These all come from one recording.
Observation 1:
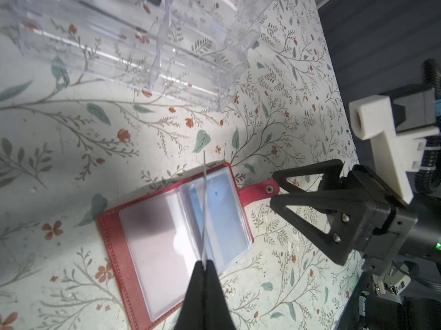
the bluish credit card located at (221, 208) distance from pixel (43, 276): 15 cm.
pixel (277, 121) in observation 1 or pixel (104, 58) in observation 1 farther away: Pixel (277, 121) in observation 1.
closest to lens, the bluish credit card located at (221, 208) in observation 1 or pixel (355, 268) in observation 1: The bluish credit card located at (221, 208) in observation 1.
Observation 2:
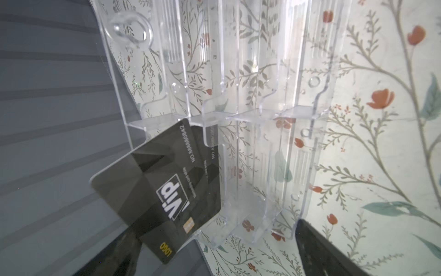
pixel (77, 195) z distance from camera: 24 cm.
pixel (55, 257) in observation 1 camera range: 12 cm.
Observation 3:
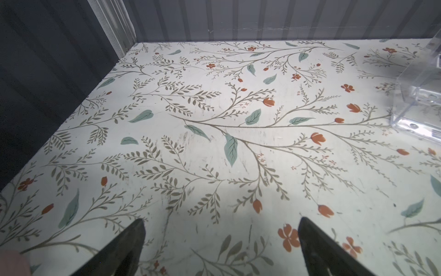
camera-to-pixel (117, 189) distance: 15 cm.
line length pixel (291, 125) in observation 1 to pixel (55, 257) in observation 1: 38 cm.
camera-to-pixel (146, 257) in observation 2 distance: 28 cm.
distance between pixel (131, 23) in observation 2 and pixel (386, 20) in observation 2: 27 cm.
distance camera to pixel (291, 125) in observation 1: 37 cm.
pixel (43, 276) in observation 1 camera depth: 12 cm.
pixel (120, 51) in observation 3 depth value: 37 cm.
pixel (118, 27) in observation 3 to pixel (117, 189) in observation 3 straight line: 37 cm.
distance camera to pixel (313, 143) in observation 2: 12 cm.
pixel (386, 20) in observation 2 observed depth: 8 cm.
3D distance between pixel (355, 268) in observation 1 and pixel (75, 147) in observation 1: 57 cm.
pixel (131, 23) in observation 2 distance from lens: 22 cm.
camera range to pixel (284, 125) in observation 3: 19 cm.
